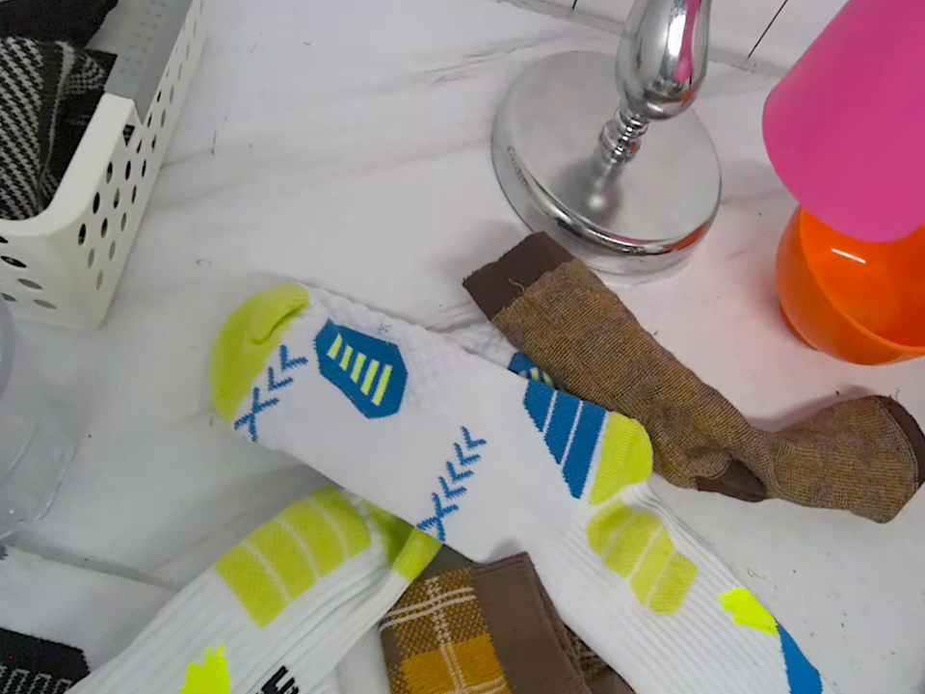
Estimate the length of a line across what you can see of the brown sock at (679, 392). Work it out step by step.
True span ~ 25.5 cm
Opposite edges: (469, 293), (907, 500)
Span in the image = sqrt((907 - 469)**2 + (500 - 293)**2) = 484 px
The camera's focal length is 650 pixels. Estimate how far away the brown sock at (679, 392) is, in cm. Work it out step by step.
Depth = focal length * true span / span in the image = 650 * 25.5 / 484 = 34.2 cm
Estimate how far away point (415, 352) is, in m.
0.30
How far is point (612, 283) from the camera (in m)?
0.38
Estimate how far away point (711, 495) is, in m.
0.34
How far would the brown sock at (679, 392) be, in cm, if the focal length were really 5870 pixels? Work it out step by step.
Depth = focal length * true span / span in the image = 5870 * 25.5 / 484 = 309.3 cm
